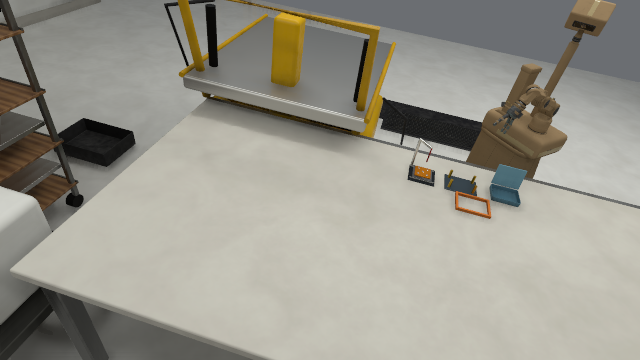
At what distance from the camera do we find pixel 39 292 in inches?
68.76

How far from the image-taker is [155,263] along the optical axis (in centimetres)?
149.0

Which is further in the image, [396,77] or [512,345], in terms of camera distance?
[396,77]

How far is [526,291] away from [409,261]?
1.657ft

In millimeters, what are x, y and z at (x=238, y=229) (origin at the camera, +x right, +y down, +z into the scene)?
(-361, 219, 1679)

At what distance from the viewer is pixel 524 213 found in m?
2.02

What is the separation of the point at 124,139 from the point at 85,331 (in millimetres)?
1906

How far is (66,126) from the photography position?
137.36 inches

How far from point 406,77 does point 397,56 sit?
0.77 meters

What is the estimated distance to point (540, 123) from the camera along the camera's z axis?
7.445 feet

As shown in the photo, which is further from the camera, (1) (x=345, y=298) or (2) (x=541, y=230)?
(2) (x=541, y=230)

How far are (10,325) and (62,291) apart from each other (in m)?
0.51

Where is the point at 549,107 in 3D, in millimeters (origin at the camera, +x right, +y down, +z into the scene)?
(1307, -413, 2158)

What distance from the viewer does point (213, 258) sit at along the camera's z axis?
1543 millimetres

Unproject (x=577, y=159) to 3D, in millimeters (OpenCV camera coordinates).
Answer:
(2864, -228, 4216)

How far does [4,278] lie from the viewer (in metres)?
1.53

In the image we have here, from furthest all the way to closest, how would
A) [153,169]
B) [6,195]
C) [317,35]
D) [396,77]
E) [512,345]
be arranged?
[396,77], [317,35], [153,169], [6,195], [512,345]

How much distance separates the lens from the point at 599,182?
12.838 feet

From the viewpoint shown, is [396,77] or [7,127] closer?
[7,127]

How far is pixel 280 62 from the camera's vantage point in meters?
2.28

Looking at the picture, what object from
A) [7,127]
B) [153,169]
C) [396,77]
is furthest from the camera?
[396,77]

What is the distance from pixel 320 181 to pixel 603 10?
5.669 feet

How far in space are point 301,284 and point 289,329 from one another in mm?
195
